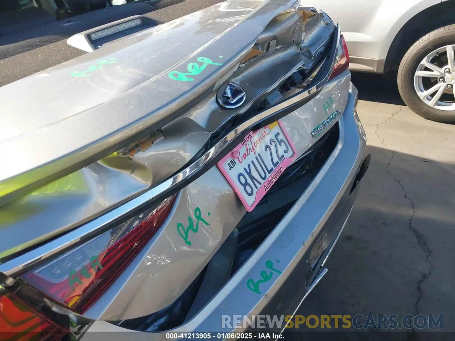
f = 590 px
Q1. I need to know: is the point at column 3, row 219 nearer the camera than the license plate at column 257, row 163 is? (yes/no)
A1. Yes.

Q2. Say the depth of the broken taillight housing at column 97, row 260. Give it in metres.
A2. 1.456 metres.

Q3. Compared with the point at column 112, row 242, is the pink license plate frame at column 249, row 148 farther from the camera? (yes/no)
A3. Yes.

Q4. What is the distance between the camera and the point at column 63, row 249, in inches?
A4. 54.8 inches.

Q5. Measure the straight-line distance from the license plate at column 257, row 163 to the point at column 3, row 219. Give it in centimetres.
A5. 77.5 centimetres.

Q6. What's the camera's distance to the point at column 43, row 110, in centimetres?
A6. 160.0 centimetres.

